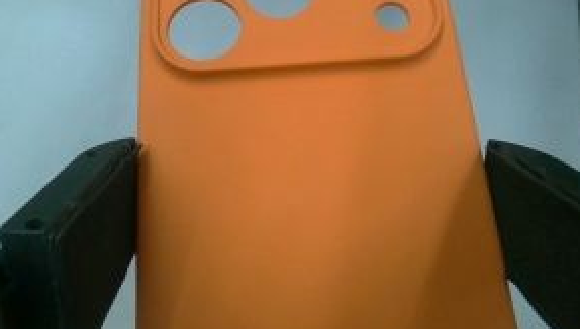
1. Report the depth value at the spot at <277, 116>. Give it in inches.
approximately 3.5 in
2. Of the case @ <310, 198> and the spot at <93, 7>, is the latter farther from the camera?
yes
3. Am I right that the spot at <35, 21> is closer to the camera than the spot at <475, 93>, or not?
no
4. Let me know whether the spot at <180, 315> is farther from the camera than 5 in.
no
